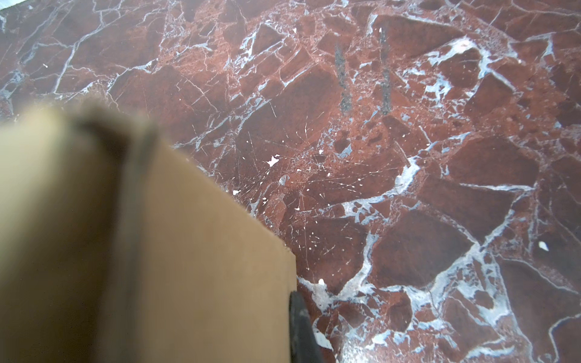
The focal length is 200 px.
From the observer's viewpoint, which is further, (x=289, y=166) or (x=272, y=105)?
(x=272, y=105)

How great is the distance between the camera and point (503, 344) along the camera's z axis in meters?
0.158

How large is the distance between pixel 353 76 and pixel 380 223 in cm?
15.5

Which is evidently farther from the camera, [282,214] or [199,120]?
[199,120]

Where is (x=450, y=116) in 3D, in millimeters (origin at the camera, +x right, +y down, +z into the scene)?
(170, -63, 207)

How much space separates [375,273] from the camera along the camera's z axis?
0.182 metres

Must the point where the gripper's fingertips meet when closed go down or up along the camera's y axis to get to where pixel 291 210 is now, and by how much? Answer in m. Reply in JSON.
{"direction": "up", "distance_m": 0.025}

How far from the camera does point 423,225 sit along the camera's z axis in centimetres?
18.6

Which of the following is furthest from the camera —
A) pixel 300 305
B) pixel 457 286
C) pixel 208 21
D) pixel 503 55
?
pixel 208 21

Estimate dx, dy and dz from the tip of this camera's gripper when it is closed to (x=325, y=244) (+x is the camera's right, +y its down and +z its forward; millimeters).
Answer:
(39, 4, 98)

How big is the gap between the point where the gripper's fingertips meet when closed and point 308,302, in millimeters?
103

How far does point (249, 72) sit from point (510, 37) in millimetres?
290

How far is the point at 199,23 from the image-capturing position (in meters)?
0.286

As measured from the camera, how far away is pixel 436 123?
0.680 feet

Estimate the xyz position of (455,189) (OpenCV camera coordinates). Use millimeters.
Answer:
(161, 6, 190)

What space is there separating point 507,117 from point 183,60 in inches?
14.62

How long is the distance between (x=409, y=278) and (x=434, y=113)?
0.508ft

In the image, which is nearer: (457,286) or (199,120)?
(457,286)

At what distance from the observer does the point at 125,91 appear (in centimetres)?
27.3

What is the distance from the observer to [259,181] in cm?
21.7

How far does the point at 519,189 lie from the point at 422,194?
81 millimetres

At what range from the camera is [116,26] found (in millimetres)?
307

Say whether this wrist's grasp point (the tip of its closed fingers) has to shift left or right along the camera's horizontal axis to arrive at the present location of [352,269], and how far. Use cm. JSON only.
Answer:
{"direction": "right", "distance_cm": 6.2}

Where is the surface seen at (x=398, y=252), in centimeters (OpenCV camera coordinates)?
(10.4, 5.9, 18.3)

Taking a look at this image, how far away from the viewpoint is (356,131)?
0.217 metres

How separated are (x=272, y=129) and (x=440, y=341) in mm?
233

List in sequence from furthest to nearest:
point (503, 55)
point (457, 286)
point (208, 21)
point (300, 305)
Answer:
1. point (208, 21)
2. point (503, 55)
3. point (457, 286)
4. point (300, 305)
